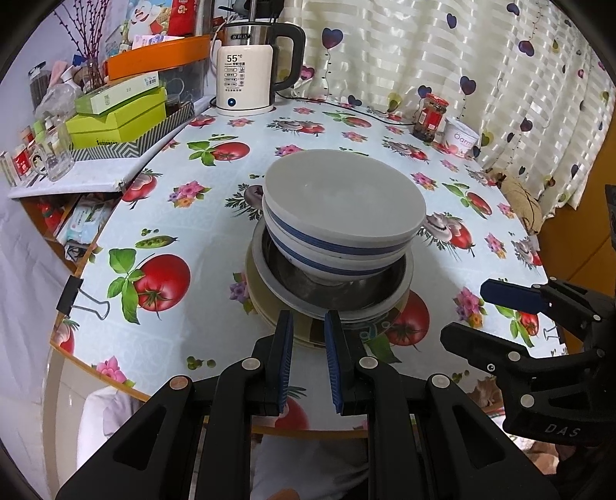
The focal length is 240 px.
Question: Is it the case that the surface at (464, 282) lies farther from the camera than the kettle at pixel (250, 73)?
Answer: No

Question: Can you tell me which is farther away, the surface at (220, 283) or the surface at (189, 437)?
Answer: The surface at (220, 283)

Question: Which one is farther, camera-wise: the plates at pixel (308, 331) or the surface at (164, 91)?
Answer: The surface at (164, 91)

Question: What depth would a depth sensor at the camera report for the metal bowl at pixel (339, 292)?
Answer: 0.170 meters

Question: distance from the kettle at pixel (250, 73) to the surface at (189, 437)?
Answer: 0.567 meters

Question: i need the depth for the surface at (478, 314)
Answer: 0.228 meters

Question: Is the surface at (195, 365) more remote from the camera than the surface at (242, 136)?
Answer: No

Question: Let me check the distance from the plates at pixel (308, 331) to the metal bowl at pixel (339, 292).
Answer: 0.036 meters

